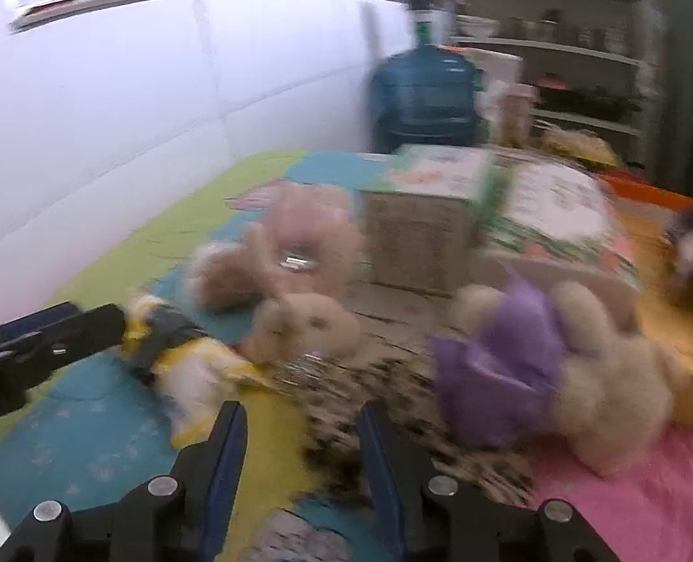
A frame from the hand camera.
From the viewpoint of this photo, point (x=61, y=254) is 0.32 m away.
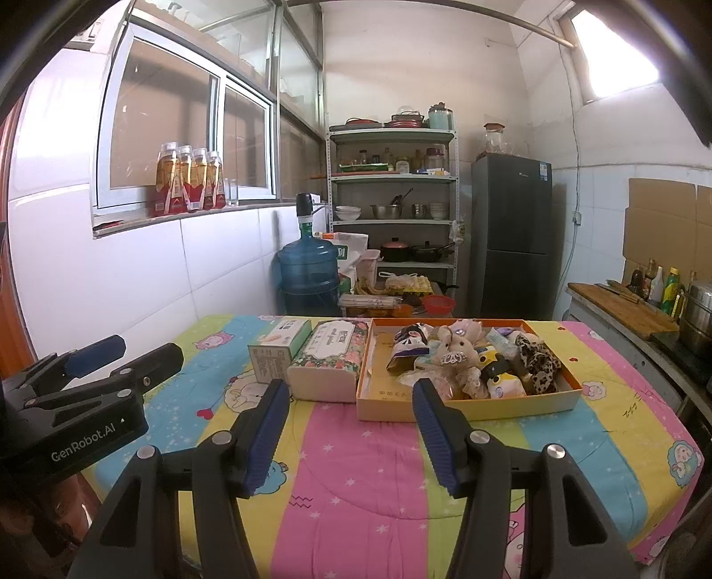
From the viewpoint of this photo, point (x=410, y=124) is 1.74 m away.
